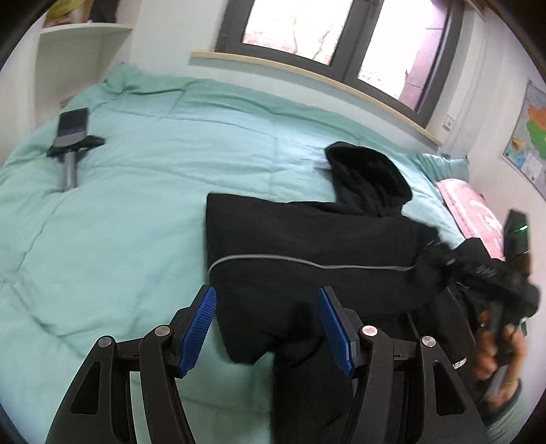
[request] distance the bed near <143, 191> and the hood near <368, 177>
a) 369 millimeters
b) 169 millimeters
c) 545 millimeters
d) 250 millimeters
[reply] c
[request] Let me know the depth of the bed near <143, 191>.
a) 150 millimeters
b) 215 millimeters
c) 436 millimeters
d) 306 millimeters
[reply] d
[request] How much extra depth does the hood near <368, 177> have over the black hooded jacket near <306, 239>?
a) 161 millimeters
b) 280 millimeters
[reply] b
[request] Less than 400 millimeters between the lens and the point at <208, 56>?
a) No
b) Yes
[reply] a
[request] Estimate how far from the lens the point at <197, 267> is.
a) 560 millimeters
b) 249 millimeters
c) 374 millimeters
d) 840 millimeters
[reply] b
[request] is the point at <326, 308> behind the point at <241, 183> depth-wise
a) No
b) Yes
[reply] a
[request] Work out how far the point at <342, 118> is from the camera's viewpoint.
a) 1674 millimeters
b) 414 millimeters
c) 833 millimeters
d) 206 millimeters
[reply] c
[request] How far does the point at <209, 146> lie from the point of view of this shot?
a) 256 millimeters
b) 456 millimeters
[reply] b
